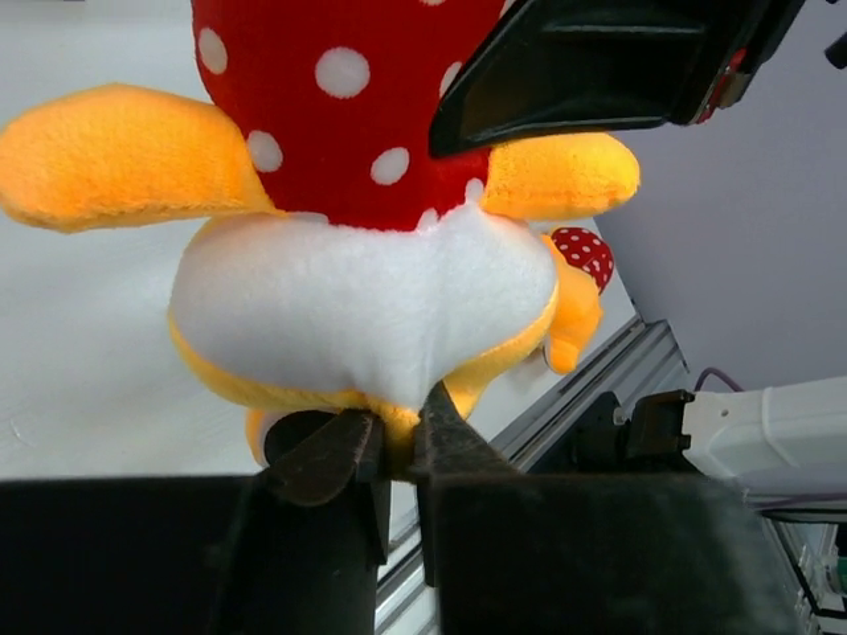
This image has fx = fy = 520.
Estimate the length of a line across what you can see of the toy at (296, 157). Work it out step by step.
Actual size: about 10.4 cm
Opposite edges: (193, 33), (487, 384)
Size in the image = sqrt((487 - 193)^2 + (384 - 33)^2) = 458 px
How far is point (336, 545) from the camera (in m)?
0.05
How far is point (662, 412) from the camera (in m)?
0.48
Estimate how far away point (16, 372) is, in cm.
29.4
